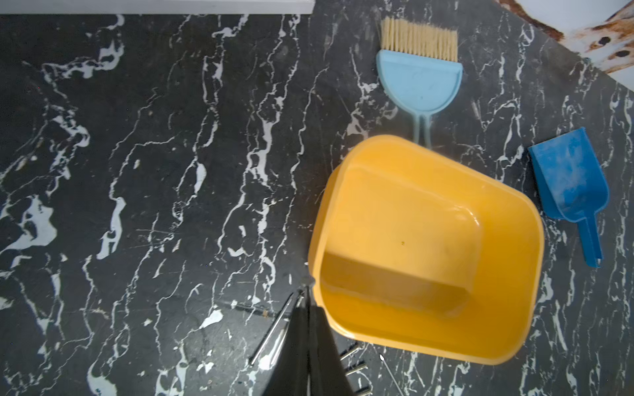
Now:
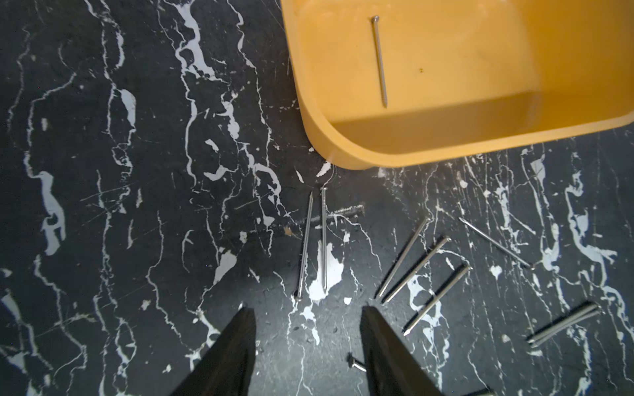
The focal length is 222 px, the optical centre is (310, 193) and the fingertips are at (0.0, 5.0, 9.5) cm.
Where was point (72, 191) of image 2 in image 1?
[133, 220]
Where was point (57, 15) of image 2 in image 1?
[180, 90]
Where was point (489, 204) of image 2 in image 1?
[404, 354]
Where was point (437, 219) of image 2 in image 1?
[366, 349]
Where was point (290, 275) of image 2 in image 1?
[252, 344]
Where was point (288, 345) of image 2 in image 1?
[229, 392]
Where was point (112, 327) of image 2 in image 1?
[118, 328]
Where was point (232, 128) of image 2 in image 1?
[261, 225]
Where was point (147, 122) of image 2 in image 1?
[206, 194]
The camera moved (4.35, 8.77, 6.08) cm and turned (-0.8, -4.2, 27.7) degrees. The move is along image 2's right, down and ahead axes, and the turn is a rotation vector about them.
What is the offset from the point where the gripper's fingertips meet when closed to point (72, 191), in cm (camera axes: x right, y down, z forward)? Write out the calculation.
Match in image 1: (133, 220)
Lens distortion: small
Corrected for the turn = (133, 220) rotated by (0.8, 4.2, -27.7) degrees = (188, 287)
Disparity in x = 188 - 72 = 116 px
Pixels from centre = 188 - 310 = -122 px
Depth = (focal length × move right - pixels from centre × move ahead) / disparity = (222 × 4.35 - (-122) × 6.08) / 116 = (965.7 - (-741.76)) / 116 = 1707.46 / 116 = 14.7 cm
Right of the camera = (x - centre x) × depth / focal length = (72 - 310) × 14.7 / 222 = -15.8 cm
Down from the camera = (y - centre y) × depth / focal length = (191 - 193) × 14.7 / 222 = -0.1 cm
Offset = (right, down, depth) - fingertips = (-15.8, -0.1, 14.7) - (0.0, 5.0, 9.5) = (-15.8, -5.1, 5.2) cm
Between the fingers? no
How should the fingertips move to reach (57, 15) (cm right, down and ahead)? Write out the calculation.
Match in image 1: (180, 90)
Lens distortion: small
Corrected for the turn = (180, 90) rotated by (0.8, 4.2, -27.7) degrees = (168, 157)
Disparity in y = 157 - 15 = 142 px
Pixels from centre = 157 - 193 = -36 px
Depth = (focal length × move down - pixels from centre × move ahead) / disparity = (222 × 8.77 - (-36) × 6.08) / 142 = (1946.94 - (-218.88)) / 142 = 2165.82 / 142 = 15.3 cm
Right of the camera ≈ -17.5 cm
Down from the camera ≈ -11.6 cm
Offset = (right, down, depth) - fingertips = (-17.5, -11.6, 15.3) - (0.0, 5.0, 9.5) = (-17.5, -16.6, 5.8) cm
Between the fingers? no
